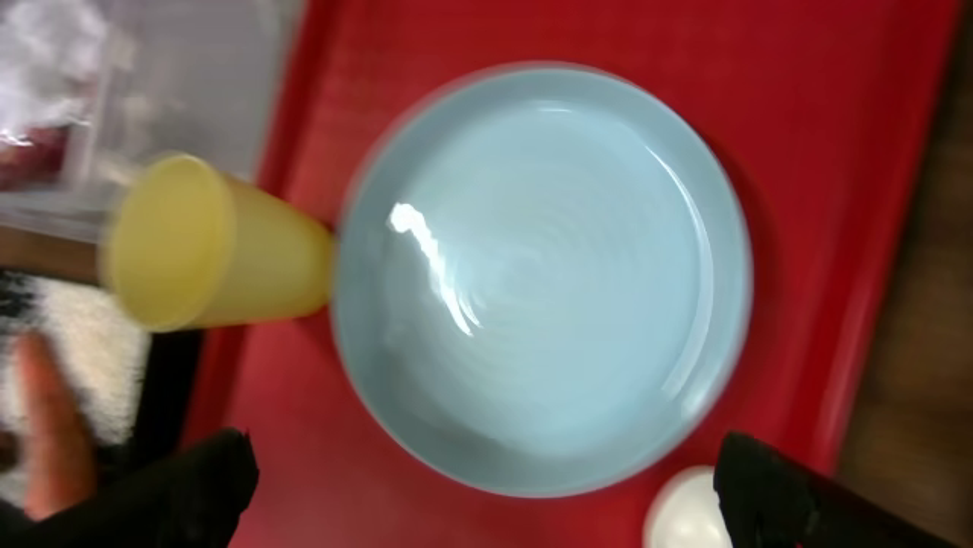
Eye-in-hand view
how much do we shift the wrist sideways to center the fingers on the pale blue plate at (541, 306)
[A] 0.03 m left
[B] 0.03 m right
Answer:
B
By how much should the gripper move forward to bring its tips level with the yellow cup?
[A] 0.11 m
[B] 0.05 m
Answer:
A
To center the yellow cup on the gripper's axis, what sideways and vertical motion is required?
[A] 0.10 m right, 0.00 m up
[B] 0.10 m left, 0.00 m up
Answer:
B
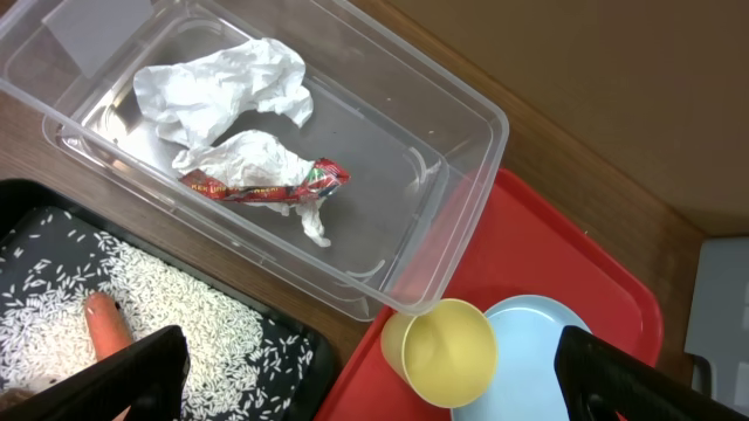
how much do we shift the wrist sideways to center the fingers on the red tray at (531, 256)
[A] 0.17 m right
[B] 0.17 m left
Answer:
A
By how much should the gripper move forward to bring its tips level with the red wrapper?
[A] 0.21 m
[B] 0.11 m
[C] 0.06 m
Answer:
A
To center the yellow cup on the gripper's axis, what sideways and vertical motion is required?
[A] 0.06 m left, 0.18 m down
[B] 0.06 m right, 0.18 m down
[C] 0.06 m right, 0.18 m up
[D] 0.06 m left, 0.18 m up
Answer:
B
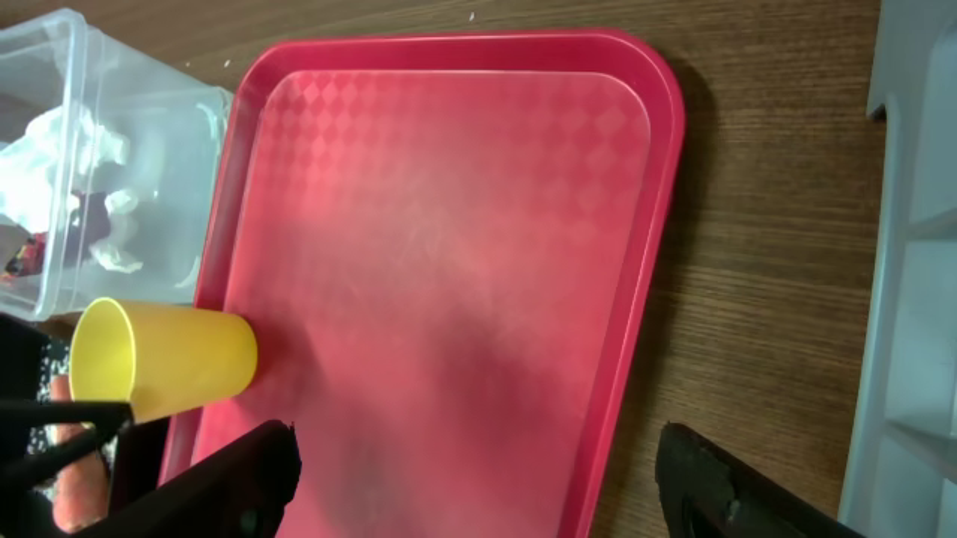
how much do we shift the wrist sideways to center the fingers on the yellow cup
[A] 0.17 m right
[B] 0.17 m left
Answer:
B
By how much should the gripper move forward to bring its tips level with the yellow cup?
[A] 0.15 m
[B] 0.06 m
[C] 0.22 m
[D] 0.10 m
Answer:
A
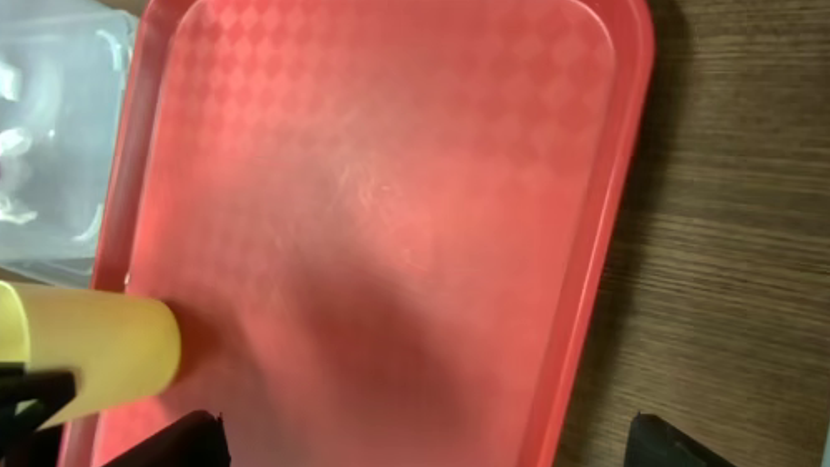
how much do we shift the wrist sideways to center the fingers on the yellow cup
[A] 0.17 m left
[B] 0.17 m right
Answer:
A
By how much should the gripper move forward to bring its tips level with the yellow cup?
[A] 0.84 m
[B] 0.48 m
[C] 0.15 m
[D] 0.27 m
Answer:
C
